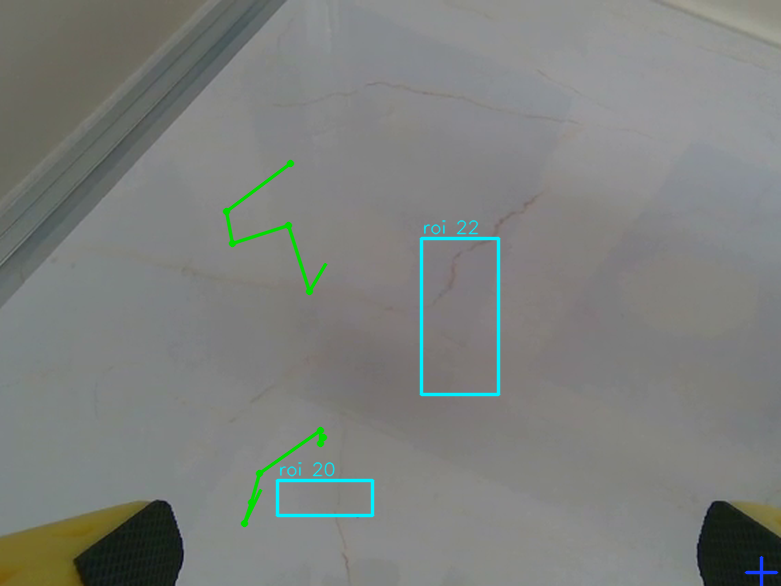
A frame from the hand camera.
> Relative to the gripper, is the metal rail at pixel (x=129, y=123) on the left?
yes
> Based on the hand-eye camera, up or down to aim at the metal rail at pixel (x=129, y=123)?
up
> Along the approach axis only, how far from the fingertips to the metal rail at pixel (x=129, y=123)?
10.1 inches
